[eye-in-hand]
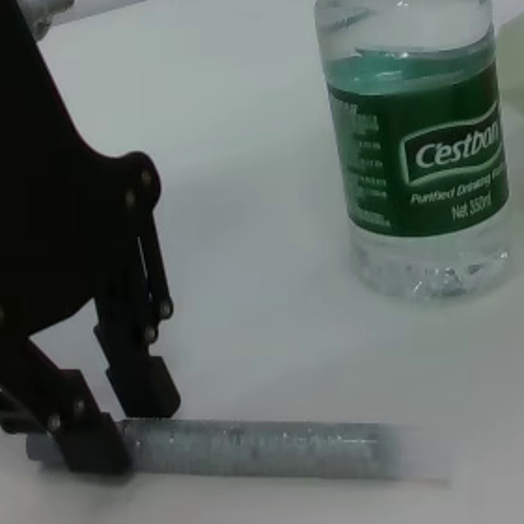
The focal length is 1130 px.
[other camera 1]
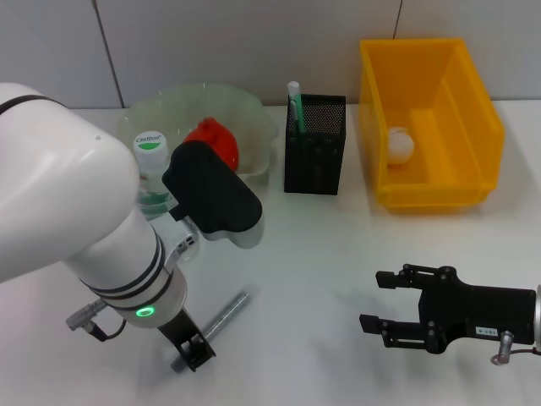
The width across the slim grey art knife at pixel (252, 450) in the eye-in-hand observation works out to sixteen millimetres.
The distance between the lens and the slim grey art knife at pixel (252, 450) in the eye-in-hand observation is three hundred forty-eight millimetres.
